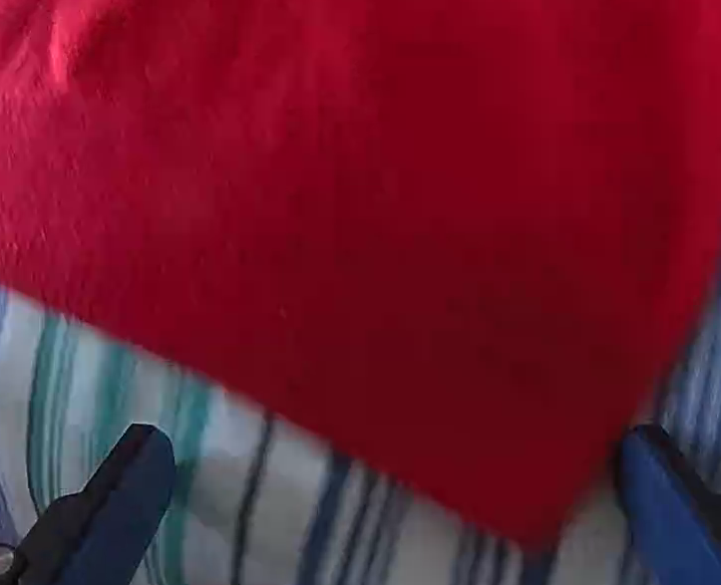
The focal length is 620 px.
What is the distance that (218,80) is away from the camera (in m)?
0.133

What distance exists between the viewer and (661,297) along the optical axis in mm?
104

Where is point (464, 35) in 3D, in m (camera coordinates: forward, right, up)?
(0.124, 0.022, 0.056)

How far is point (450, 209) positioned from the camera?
0.113 metres

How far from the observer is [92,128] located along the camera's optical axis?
13.8cm

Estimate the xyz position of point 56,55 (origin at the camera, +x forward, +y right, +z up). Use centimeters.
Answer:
(14.9, -8.7, 6.6)

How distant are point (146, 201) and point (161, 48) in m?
0.042

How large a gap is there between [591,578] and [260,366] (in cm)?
7.3

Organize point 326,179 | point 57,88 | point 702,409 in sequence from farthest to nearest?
point 57,88 > point 326,179 > point 702,409

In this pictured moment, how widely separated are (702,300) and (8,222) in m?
0.161

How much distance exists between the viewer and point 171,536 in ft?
0.373

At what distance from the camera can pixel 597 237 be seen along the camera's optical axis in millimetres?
107

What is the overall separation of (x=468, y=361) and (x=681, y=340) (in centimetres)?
4.0

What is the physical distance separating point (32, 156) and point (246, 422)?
9.2 cm

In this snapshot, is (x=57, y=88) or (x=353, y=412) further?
(x=57, y=88)

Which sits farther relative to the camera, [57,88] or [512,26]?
[57,88]

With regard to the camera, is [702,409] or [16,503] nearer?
[702,409]

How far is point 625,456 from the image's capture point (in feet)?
0.316

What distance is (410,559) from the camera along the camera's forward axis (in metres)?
0.102

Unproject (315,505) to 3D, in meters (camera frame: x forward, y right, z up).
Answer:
(0.108, -0.008, -0.039)

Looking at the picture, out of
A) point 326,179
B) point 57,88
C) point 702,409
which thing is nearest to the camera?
point 702,409

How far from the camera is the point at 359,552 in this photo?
4.11 inches

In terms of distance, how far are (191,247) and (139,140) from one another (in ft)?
0.106
